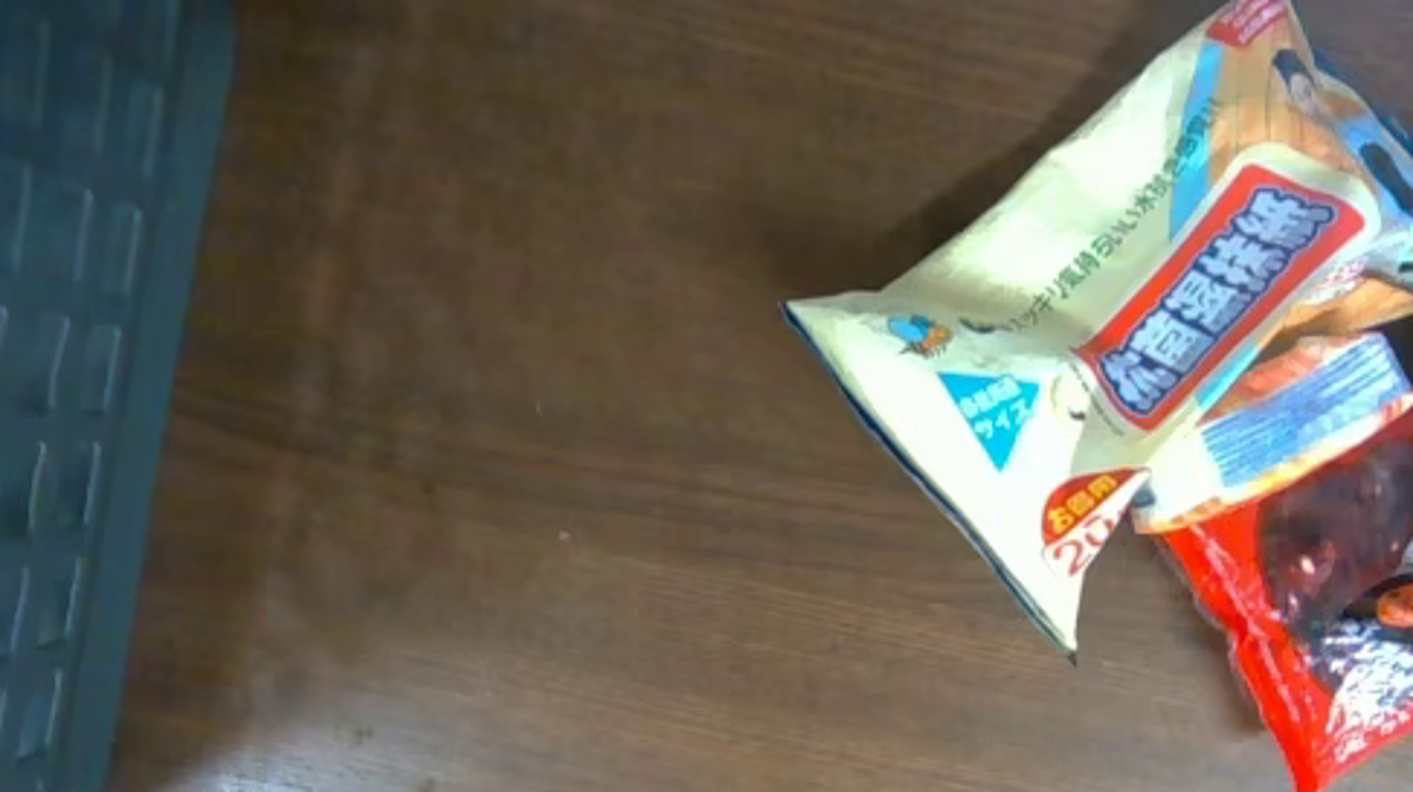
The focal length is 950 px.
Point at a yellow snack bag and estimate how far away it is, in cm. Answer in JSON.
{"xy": [1234, 227], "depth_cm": 28.0}
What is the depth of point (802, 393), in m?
0.331
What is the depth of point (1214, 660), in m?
0.333
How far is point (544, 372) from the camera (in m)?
0.332
